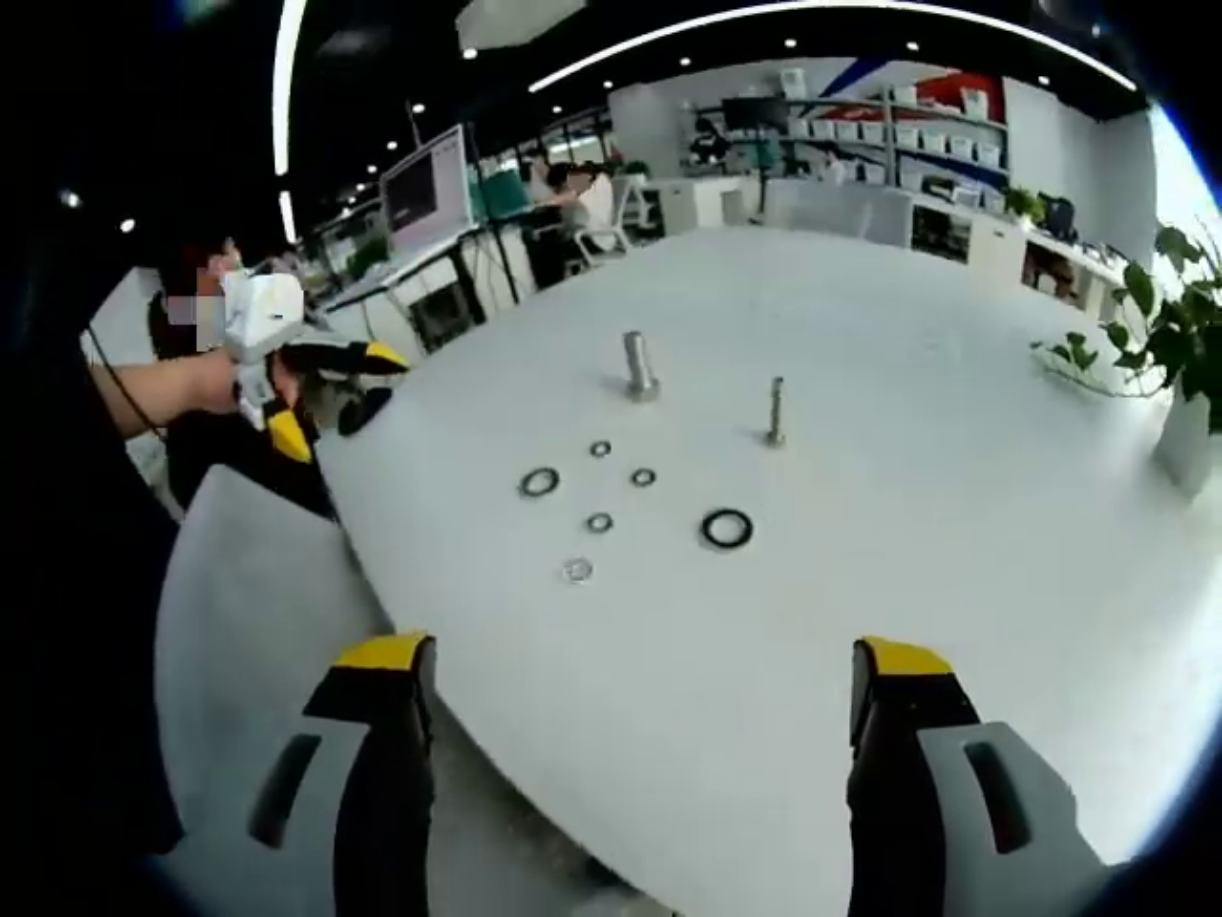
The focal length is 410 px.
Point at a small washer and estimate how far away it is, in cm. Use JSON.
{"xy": [715, 516], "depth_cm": 26.9}
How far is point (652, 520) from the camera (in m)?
0.276
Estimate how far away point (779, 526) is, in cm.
25.3
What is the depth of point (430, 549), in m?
0.293
